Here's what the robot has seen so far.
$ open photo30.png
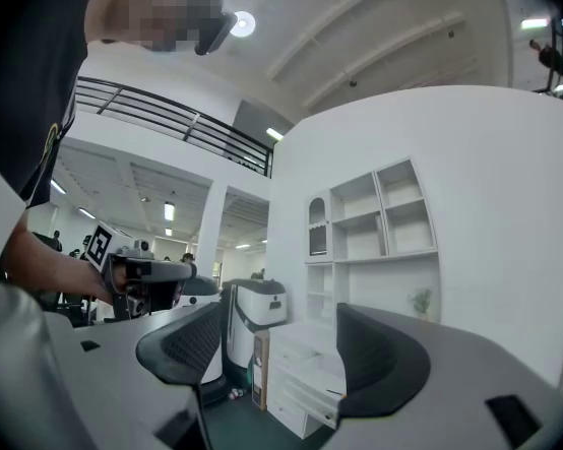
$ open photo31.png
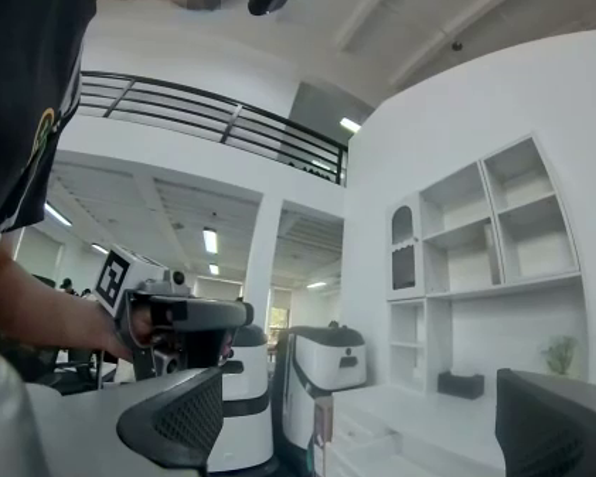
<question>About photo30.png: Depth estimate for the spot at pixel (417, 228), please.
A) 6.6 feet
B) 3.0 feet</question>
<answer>B) 3.0 feet</answer>
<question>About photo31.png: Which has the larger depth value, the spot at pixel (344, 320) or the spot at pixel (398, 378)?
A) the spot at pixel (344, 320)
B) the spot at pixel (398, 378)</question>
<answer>A) the spot at pixel (344, 320)</answer>
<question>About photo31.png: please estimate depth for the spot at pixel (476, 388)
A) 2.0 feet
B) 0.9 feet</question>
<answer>A) 2.0 feet</answer>
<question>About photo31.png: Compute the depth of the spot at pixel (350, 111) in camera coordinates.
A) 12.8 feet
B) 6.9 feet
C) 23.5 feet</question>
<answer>A) 12.8 feet</answer>
